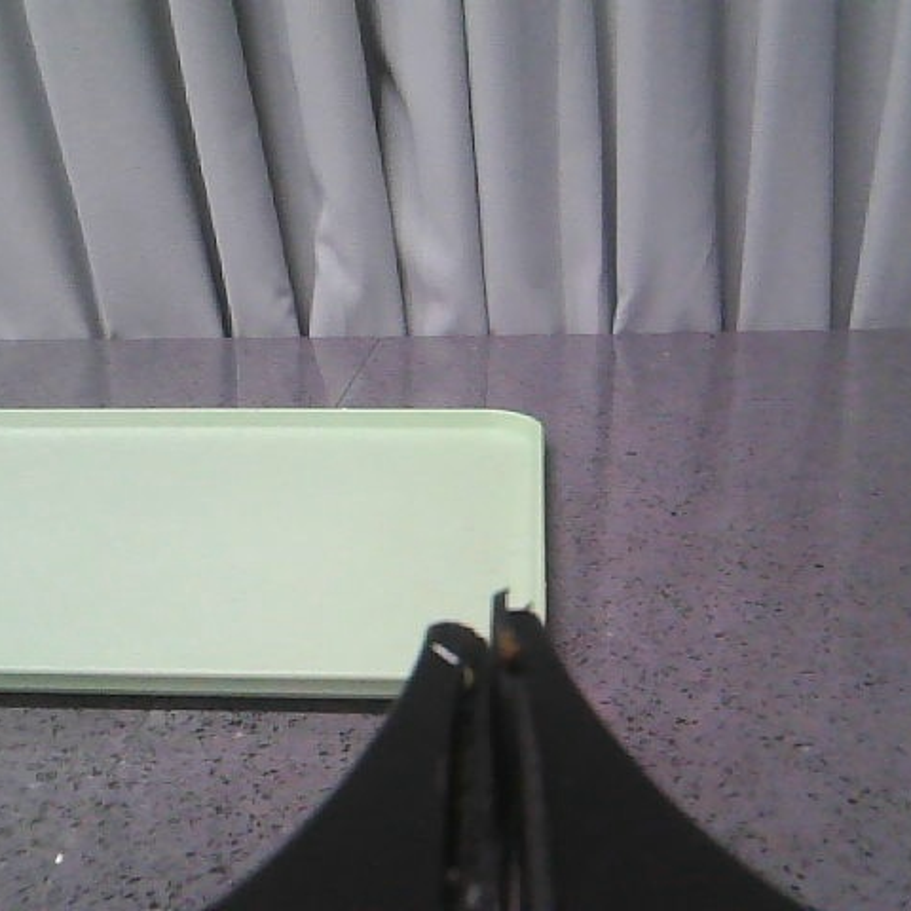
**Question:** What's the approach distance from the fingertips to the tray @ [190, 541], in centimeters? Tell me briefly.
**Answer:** Approx. 26.4cm.

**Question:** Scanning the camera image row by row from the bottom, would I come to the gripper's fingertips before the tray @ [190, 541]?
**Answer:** Yes.

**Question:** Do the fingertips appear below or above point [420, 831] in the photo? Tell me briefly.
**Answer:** The fingertips appear above point [420, 831] in the photo.

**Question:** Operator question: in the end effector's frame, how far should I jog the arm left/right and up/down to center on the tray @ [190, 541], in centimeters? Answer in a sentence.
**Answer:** It's 12.5cm left and 11.5cm down in the gripper's frame.

